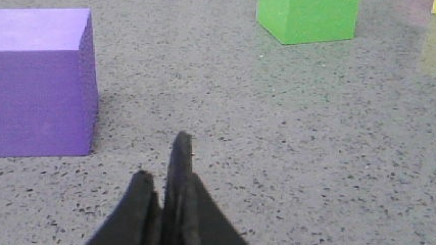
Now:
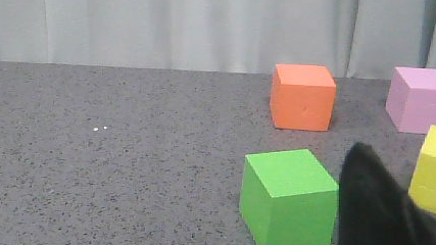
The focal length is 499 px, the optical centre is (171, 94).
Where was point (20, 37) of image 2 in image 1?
out of view
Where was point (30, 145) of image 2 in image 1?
out of view
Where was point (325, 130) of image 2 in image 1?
out of view
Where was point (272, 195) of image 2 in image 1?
out of view
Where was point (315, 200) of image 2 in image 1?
out of view
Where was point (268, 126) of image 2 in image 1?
out of view
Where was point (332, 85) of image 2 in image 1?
out of view
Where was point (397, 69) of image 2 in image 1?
out of view
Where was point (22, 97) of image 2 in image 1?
out of view
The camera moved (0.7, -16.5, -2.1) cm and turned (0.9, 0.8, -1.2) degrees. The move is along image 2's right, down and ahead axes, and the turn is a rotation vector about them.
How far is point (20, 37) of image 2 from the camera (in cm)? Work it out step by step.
In image 1: out of view, so can't triangulate
Depth ≈ 74.4 cm
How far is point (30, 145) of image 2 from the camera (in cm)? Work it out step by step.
In image 1: out of view, so can't triangulate
Depth ≈ 55.7 cm
